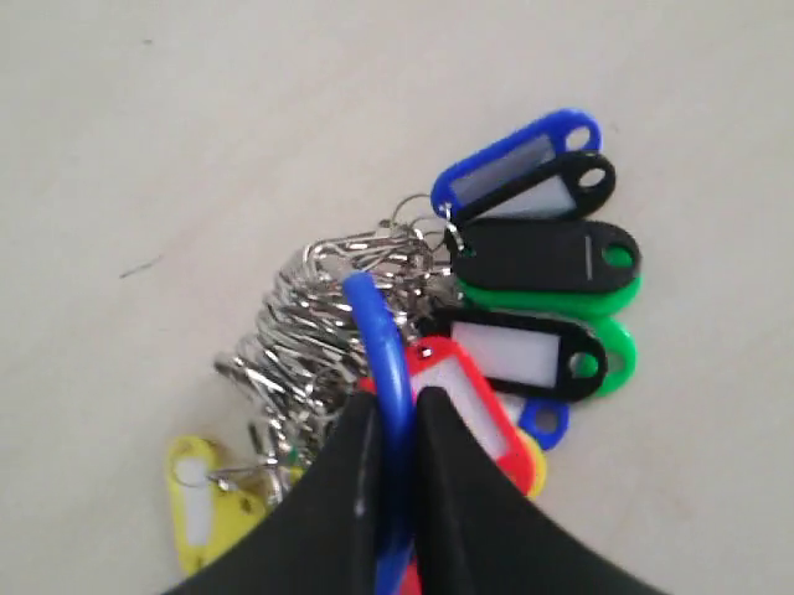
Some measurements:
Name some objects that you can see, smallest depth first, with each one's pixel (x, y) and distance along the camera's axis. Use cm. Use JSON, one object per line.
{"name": "green key tag", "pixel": [586, 269], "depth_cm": 14.4}
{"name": "red key tag", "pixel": [437, 361], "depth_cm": 14.9}
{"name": "green key tag", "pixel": [619, 346], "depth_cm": 15.2}
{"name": "black key tag", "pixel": [525, 355], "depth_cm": 15.3}
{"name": "yellow key tag", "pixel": [532, 449], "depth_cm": 15.3}
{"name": "black key tag", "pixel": [570, 185], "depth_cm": 15.4}
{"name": "blue key tag", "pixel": [465, 182], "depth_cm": 16.9}
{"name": "yellow key tag", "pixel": [209, 520], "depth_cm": 19.4}

